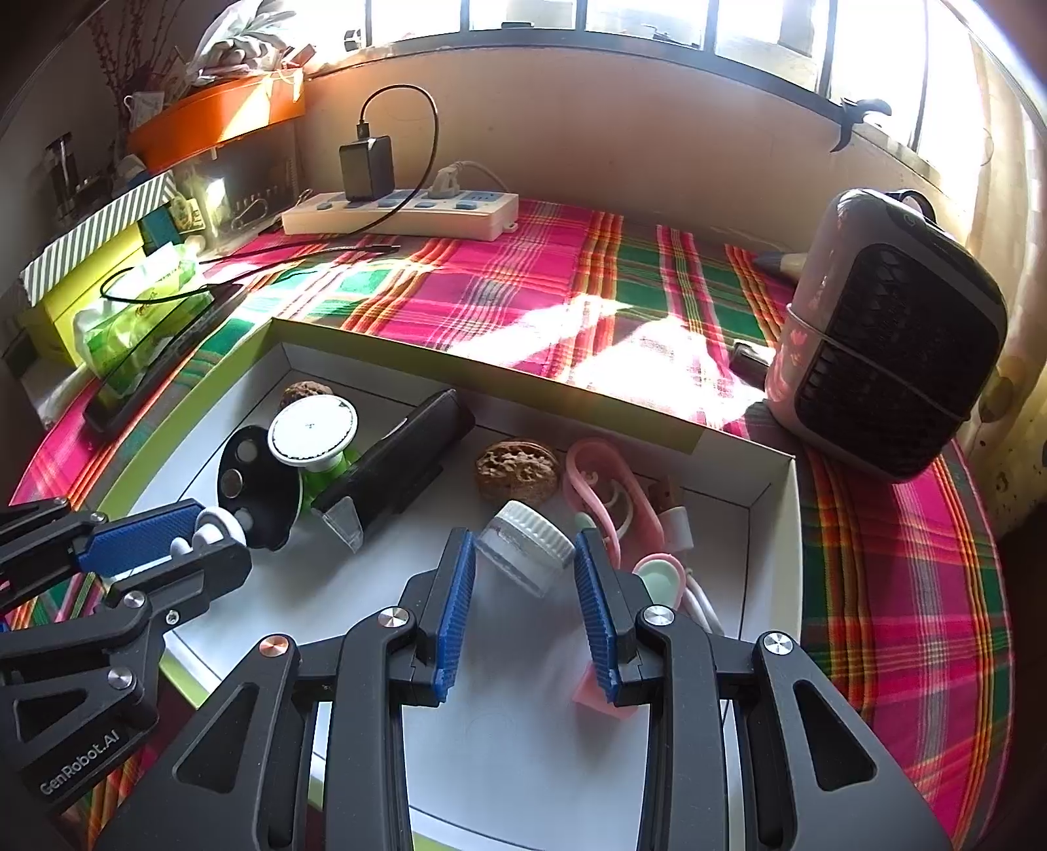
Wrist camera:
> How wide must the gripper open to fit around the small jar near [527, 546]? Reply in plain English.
For the small jar near [527, 546], the width is 2.7 centimeters.
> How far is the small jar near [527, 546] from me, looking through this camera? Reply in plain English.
The small jar near [527, 546] appears at a camera distance of 11.0 centimeters.
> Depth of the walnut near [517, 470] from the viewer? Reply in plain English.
The estimated depth of the walnut near [517, 470] from the camera is 13.0 centimeters.
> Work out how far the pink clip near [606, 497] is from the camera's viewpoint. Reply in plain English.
Seen from the camera, the pink clip near [606, 497] lies at a depth of 13.5 centimeters.
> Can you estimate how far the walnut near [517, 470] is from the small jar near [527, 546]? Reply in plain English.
The walnut near [517, 470] lies at a distance from the small jar near [527, 546] of about 2.8 centimeters.
